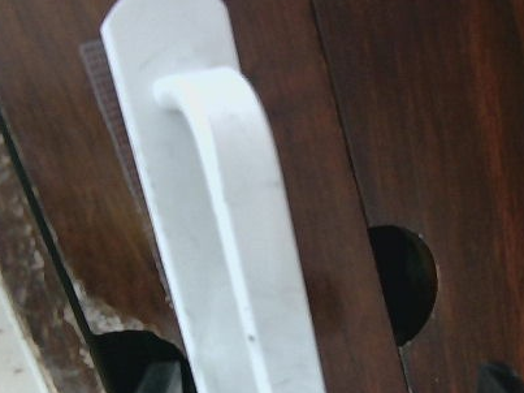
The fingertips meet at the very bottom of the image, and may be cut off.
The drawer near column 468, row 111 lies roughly 0.086 m from the fingertips.
